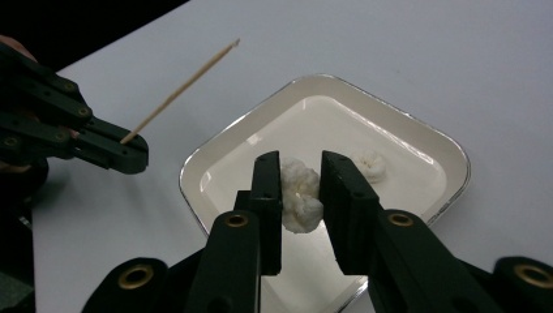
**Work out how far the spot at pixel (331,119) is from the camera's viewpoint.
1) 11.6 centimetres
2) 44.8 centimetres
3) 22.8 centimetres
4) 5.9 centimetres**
3

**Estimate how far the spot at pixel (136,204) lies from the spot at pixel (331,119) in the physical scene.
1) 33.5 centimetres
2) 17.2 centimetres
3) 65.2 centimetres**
2

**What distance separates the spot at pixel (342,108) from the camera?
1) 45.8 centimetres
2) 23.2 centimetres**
2

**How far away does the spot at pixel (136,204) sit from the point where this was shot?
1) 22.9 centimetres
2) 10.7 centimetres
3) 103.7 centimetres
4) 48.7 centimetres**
1

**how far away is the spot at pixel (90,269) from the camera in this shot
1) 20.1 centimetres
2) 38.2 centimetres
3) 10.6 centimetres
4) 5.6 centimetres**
1

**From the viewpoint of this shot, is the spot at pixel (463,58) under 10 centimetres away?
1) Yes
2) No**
2

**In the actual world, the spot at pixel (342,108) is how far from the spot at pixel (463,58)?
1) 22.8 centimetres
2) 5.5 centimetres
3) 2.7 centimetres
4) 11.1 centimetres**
4

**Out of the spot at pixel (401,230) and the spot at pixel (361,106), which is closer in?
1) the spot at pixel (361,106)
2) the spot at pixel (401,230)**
2

